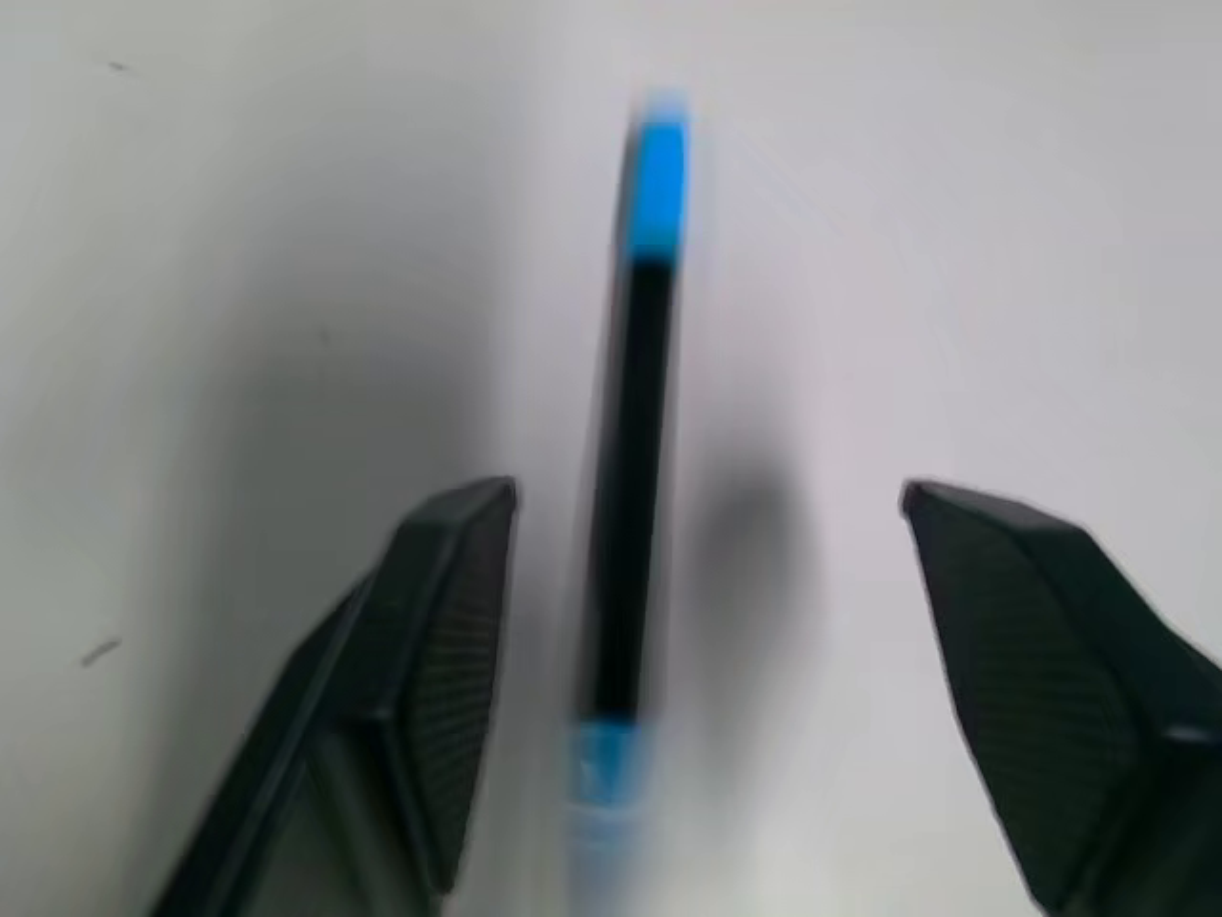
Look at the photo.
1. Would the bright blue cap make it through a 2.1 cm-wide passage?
Yes
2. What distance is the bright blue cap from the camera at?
Approximately 15.1 cm
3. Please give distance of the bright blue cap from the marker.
Approximately 6.2 cm
